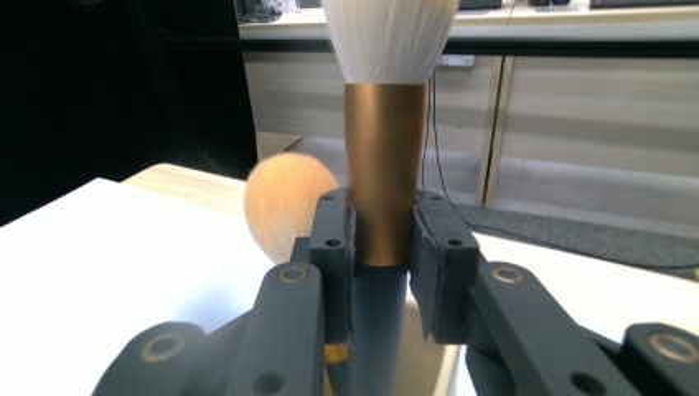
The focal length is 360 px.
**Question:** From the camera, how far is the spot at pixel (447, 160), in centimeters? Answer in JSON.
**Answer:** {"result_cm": 147.4}

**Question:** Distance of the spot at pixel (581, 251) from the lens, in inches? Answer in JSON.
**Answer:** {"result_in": 50.2}

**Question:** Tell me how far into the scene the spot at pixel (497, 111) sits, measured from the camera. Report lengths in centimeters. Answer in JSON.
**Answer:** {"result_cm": 127.4}

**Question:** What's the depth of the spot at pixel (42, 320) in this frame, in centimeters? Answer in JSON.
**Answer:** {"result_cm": 31.6}

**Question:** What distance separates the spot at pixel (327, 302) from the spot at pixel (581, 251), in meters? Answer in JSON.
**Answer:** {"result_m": 1.472}

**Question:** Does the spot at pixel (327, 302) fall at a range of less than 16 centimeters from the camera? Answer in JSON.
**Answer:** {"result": true}

